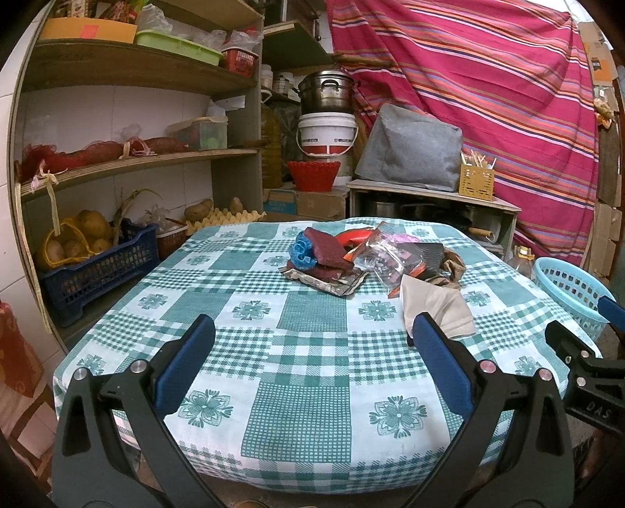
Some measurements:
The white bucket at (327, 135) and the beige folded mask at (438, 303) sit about 103 centimetres from each other.
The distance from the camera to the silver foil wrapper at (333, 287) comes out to 33 centimetres.
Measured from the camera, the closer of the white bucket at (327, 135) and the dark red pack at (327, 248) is the dark red pack.
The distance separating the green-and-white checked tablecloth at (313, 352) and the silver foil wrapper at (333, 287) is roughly 12 centimetres.
